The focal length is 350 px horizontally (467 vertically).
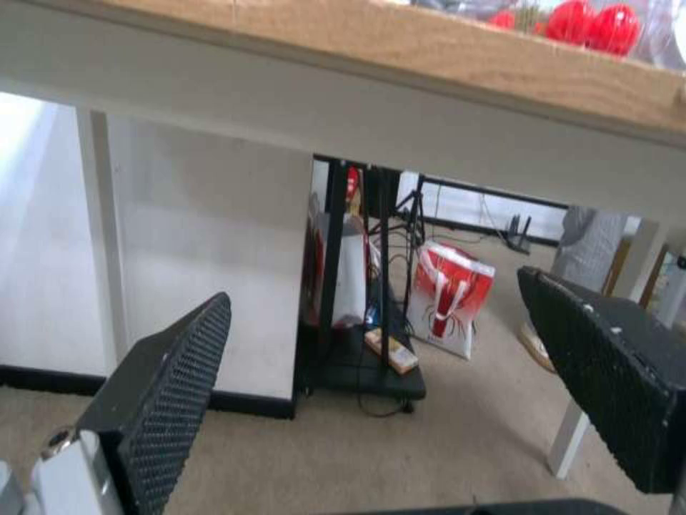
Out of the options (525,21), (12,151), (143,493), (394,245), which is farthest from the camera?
(394,245)

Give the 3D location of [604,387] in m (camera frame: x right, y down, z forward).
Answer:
(0.062, 0.022, 0.083)

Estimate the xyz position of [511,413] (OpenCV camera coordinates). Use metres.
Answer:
(0.590, 0.391, 1.223)

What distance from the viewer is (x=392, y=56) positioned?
161 mm

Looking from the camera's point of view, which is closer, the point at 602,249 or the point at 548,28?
the point at 548,28

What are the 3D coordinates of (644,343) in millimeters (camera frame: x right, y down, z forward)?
(67, 13, 77)

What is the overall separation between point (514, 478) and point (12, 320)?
1384 millimetres

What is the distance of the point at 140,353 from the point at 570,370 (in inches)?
4.47

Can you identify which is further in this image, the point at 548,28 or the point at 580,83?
the point at 548,28

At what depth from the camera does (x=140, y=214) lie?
2.710 feet

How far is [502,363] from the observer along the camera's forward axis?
147.2 centimetres

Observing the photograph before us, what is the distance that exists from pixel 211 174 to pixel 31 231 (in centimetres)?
44.9

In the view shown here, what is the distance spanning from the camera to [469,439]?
108.3cm

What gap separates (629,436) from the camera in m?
0.077

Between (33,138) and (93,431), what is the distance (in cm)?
98.2

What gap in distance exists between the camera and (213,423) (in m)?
0.956

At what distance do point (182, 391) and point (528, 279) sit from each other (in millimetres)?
108

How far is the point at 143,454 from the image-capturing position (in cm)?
7.1

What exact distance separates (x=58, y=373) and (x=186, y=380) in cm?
113.0

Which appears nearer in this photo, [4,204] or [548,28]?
[548,28]

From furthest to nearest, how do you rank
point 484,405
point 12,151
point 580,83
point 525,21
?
point 484,405 → point 12,151 → point 525,21 → point 580,83

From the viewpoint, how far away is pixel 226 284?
34.97 inches

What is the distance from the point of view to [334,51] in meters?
0.158
